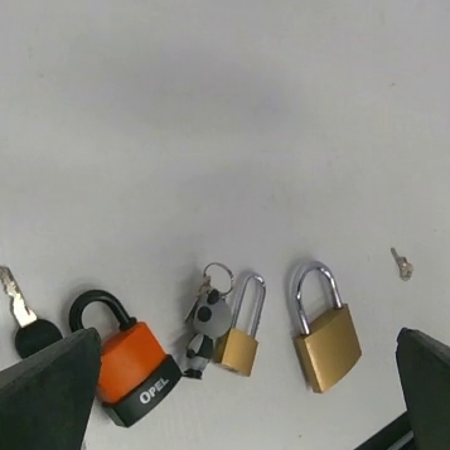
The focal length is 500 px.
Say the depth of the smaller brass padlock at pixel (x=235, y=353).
13.0 inches
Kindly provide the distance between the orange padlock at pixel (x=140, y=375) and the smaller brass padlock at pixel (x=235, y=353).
3.2 inches
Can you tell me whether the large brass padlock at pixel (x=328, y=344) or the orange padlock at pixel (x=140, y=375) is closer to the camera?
the orange padlock
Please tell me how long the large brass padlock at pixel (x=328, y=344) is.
3.9 inches
